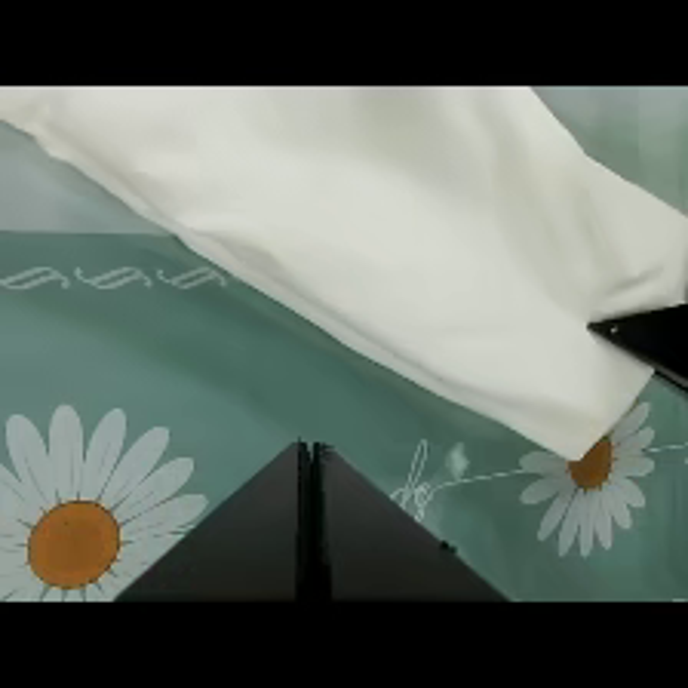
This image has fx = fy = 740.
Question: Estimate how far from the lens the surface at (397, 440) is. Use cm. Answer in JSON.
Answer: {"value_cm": 39.4}

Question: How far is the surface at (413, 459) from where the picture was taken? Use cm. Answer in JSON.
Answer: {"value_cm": 40.0}

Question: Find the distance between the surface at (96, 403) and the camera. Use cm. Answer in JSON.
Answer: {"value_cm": 31.8}

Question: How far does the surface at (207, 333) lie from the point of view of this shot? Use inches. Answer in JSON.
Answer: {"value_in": 13.4}

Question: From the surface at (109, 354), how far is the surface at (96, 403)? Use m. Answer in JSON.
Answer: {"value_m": 0.022}

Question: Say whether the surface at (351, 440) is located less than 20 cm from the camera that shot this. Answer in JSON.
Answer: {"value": false}

